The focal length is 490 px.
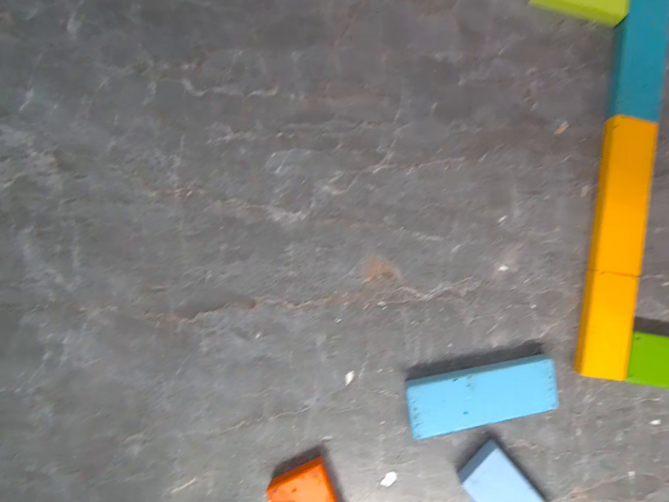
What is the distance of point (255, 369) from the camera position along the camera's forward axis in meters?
0.283

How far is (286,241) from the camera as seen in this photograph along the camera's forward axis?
11.21 inches

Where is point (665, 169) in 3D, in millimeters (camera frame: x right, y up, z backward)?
(213, 51, -271)

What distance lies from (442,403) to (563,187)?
0.143 meters

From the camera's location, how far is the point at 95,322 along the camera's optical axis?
290 mm

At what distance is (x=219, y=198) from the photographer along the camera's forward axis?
0.288 m

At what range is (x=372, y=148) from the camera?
284mm

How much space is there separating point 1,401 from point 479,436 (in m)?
0.242

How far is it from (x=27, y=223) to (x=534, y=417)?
28.5 cm

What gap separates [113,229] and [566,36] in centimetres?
27.6

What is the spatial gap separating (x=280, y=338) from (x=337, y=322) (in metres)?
0.031

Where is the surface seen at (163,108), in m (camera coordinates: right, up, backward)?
(-0.083, 0.069, -0.291)

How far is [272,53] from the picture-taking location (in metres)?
0.289

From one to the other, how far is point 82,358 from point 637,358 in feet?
0.995

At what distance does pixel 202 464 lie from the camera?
0.930 feet

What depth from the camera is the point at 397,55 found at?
28.4 cm

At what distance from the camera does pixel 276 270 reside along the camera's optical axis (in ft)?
0.933

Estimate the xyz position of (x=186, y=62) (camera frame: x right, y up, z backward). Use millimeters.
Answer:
(-72, 93, -291)
